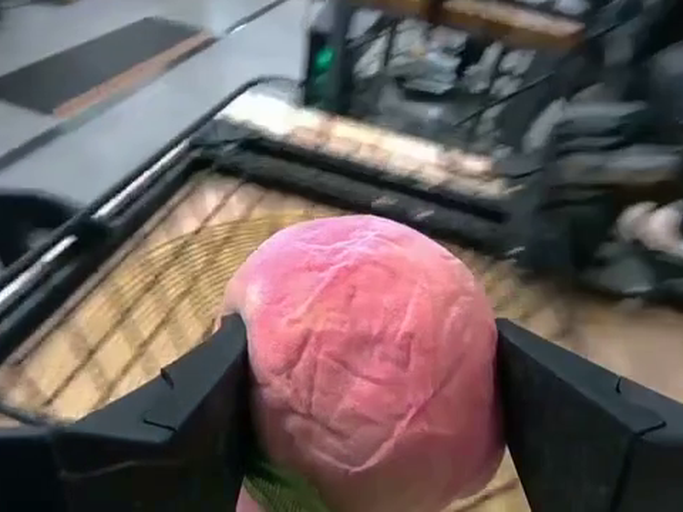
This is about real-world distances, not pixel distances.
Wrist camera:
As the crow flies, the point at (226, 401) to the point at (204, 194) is 36 cm.
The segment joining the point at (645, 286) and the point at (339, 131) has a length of 33 cm.
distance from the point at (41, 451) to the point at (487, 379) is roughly 8 cm
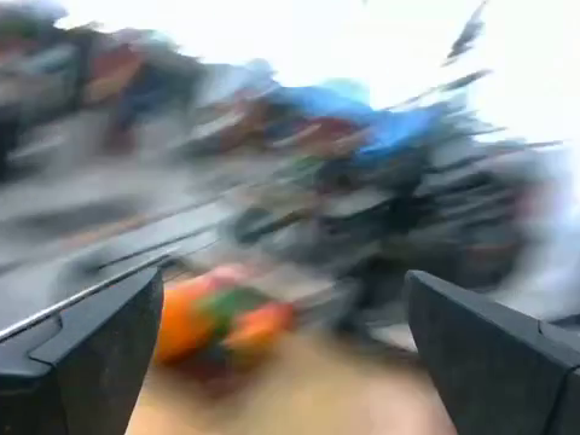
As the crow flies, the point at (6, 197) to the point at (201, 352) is 318 cm.
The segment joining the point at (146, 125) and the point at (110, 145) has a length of 46 cm.
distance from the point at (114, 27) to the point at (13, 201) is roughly 222 cm
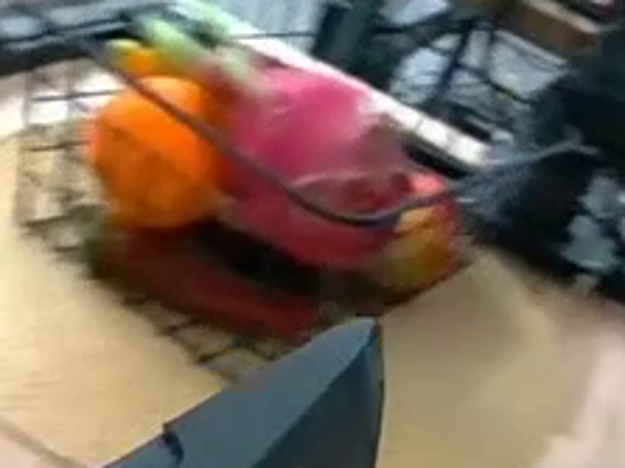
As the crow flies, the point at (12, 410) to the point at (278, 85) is 19 cm.
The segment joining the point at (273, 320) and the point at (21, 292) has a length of 12 cm.
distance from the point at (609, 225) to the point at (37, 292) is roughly 42 cm
